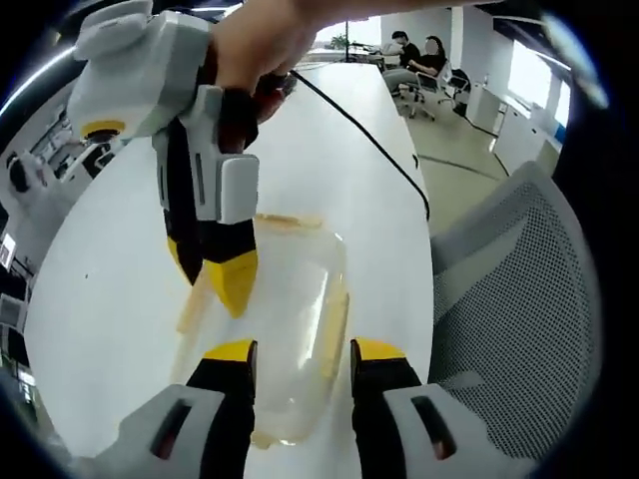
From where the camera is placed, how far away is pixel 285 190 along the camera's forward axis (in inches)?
12.08

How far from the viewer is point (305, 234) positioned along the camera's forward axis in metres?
0.257

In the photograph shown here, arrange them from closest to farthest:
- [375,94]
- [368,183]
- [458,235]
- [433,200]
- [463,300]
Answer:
[463,300]
[458,235]
[368,183]
[375,94]
[433,200]

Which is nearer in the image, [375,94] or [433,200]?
[375,94]

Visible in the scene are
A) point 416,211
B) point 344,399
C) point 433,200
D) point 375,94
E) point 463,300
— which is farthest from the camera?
point 433,200

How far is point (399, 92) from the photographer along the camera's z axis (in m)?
2.036

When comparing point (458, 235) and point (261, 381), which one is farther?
point (458, 235)

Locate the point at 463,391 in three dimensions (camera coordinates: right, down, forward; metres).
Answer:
(0.148, 0.148, 0.128)

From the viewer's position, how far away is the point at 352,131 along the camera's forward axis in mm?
410

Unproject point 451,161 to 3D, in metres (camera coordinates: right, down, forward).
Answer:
(1.353, -0.794, 1.641)

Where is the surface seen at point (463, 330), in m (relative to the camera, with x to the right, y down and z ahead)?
(0.160, 0.095, 0.169)

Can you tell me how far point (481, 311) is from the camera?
15.5cm

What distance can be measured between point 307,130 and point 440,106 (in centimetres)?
364.8

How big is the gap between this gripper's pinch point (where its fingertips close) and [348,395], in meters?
0.099

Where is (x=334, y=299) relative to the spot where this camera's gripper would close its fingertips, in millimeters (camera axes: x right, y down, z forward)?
(24, 8, 84)

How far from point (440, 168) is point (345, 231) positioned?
1.849 metres

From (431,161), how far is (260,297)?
2004mm

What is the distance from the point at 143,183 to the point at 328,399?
22.58 inches

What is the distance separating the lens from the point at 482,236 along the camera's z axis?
17.2 centimetres

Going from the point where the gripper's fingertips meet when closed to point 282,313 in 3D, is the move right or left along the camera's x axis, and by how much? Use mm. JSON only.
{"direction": "left", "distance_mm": 29}

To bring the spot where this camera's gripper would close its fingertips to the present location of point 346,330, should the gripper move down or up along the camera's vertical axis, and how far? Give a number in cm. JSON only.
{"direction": "down", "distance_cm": 3.5}

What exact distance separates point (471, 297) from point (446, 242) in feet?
0.253

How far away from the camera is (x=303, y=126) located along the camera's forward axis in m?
0.434

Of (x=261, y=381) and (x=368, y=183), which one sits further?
(x=368, y=183)

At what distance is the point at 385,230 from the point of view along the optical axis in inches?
9.99

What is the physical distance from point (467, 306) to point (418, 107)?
9.658 ft

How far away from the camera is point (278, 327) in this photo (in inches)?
7.67
